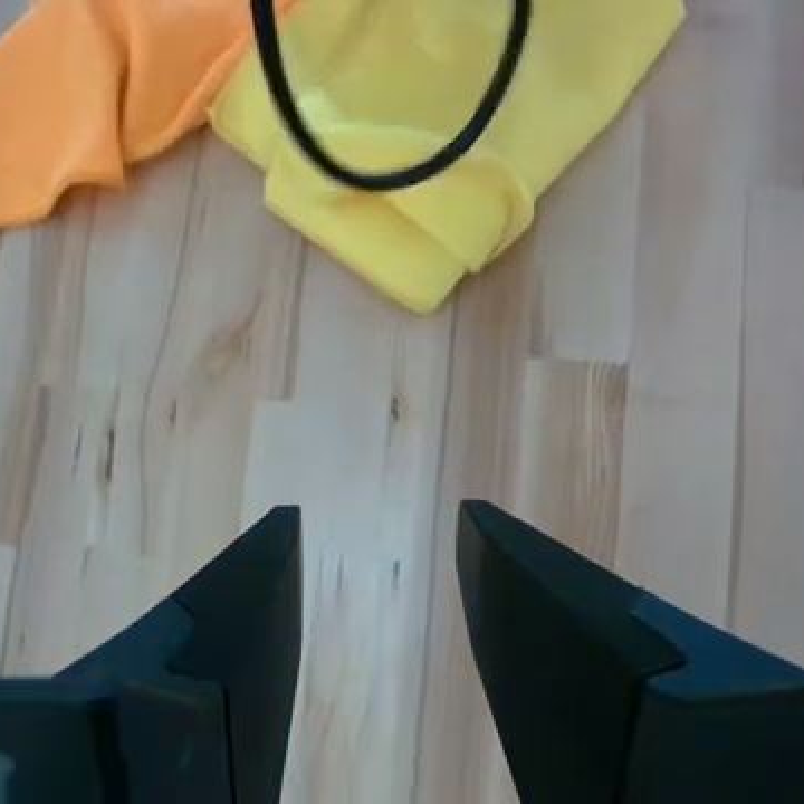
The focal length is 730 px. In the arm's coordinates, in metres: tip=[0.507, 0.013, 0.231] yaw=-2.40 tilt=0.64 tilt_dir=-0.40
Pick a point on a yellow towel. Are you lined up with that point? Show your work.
Yellow towel: pixel (447, 135)
Where the gripper would land if lowered vertically: (485, 562)
Error right in the picture ≈ -0.004 m
Error up in the picture ≈ 0.196 m
Picture right, in the arm's axes = (cos(yaw), sin(yaw)) = (cos(-2.40), sin(-2.40)) = (-0.737, -0.675)
Picture up, in the arm's axes = (-sin(yaw), cos(yaw)) = (0.675, -0.737)
Move = error right × picture right + error up × picture up = -0.004 × (-0.737, -0.675) + 0.196 × (0.675, -0.737) = (0.135, -0.142) m
Goal = tip + move = (0.507, 0.013) + (0.135, -0.142) = (0.642, -0.129) m
Distance to move = √(0.135² + (-0.142)²) = 0.196 m
Lined up (within 0.02 m)? 0.196 ≥ 0.02, so no
